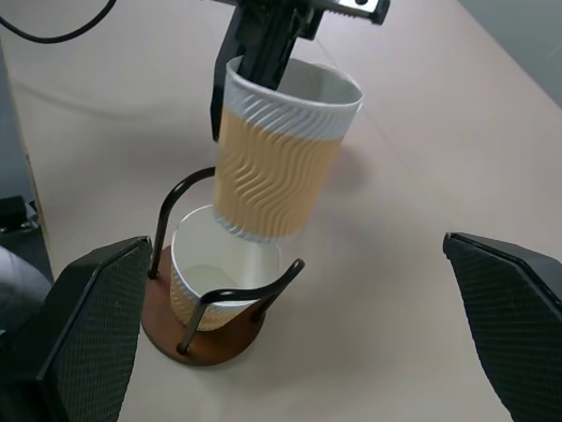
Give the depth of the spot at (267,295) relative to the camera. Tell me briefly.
I'd say 23.4 cm.
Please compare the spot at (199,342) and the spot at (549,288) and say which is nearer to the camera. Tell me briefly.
That's the spot at (549,288).
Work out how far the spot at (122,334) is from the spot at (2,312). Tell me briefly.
They're about 54.0 cm apart.
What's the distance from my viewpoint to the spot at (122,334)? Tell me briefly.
The depth is 8.1 cm.
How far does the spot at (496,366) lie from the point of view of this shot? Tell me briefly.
8.6 cm from the camera.
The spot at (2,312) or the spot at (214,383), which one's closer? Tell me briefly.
The closer one is the spot at (214,383).
